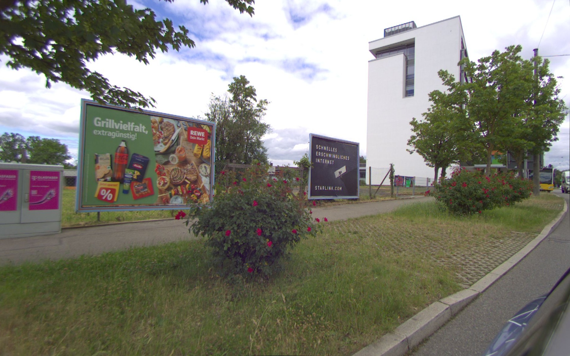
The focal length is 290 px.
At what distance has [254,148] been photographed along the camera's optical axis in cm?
4107

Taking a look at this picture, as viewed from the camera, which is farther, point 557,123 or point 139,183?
point 557,123

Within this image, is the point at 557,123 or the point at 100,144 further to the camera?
the point at 557,123

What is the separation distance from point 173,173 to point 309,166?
6.00 metres

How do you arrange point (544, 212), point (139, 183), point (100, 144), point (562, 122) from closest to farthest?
1. point (100, 144)
2. point (139, 183)
3. point (544, 212)
4. point (562, 122)

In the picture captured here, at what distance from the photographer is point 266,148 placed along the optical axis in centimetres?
4306

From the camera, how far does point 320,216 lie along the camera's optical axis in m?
10.0

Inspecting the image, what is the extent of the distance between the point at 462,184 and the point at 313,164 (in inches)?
221

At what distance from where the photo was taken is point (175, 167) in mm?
9145

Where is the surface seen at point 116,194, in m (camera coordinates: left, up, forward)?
(4.50, -0.51, 8.07)

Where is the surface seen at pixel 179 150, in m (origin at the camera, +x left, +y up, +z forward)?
(3.19, 0.73, 9.23)

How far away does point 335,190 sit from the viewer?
14120 millimetres

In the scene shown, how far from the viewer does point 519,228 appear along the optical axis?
27.2 feet

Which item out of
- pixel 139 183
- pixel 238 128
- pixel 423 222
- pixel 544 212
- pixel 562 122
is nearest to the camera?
pixel 139 183

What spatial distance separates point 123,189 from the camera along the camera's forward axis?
8.20m

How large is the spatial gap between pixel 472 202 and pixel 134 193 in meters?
10.6

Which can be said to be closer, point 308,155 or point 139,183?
point 139,183

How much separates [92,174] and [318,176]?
867 centimetres

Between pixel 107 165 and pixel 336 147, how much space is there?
968 centimetres

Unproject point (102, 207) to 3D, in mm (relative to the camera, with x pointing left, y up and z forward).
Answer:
(4753, -845, 7835)

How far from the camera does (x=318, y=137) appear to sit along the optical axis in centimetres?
1337

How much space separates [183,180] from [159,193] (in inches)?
31.5

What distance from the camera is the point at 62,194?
6.75m
